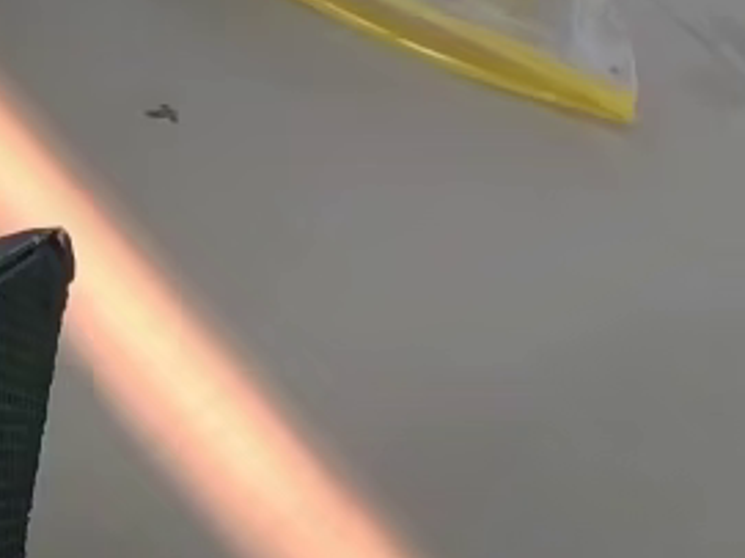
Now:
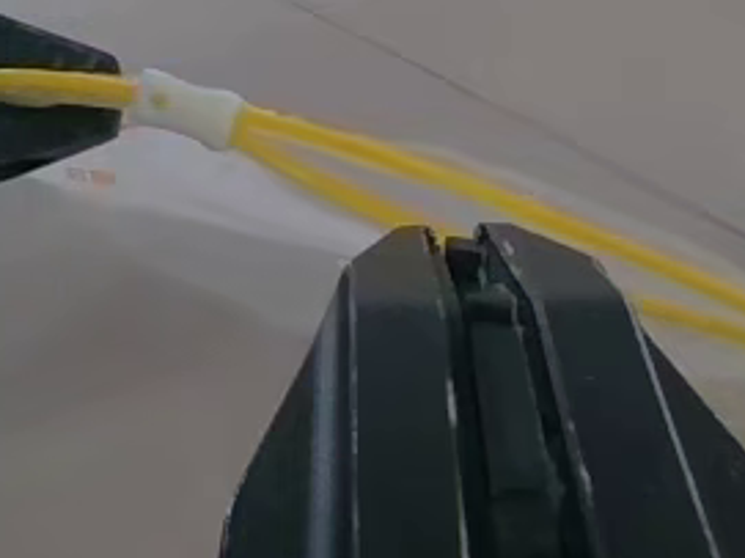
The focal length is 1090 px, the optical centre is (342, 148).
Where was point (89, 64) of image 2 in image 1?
moved
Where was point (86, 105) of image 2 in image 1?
moved
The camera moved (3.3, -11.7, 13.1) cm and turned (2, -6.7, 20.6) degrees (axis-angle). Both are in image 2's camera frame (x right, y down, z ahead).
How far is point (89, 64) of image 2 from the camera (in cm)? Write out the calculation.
Same point in image 1: it moved, so can't triangulate
Estimated depth ~ 13.2 cm
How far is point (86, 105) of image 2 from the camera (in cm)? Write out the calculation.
Same point in image 1: it moved, so can't triangulate
Estimated depth ~ 13.0 cm
